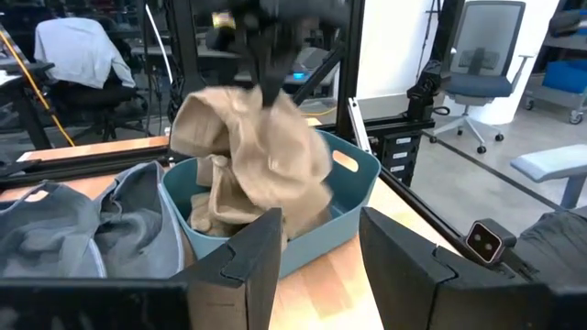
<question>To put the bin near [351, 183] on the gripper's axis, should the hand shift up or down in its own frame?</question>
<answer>down</answer>
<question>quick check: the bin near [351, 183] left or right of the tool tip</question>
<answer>right</answer>
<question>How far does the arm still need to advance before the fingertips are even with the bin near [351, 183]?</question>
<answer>~35.0cm</answer>
